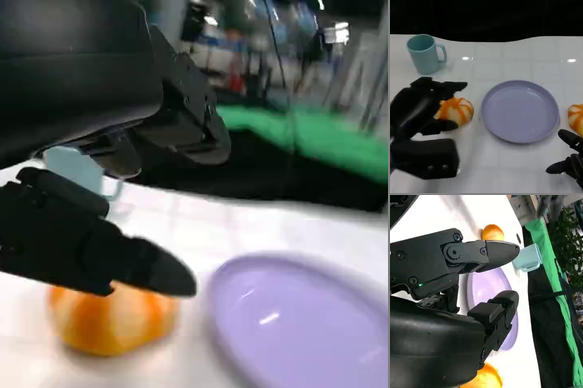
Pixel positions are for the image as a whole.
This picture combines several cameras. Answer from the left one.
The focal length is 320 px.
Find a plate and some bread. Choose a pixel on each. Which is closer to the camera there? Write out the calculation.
Plate: at (309, 322), depth ≈ 29.3 cm
Bread: at (111, 319), depth ≈ 23.2 cm
Depths: 23.2 < 29.3
Answer: bread
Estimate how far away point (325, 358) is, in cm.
25.8
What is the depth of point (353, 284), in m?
0.333
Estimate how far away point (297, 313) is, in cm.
30.3
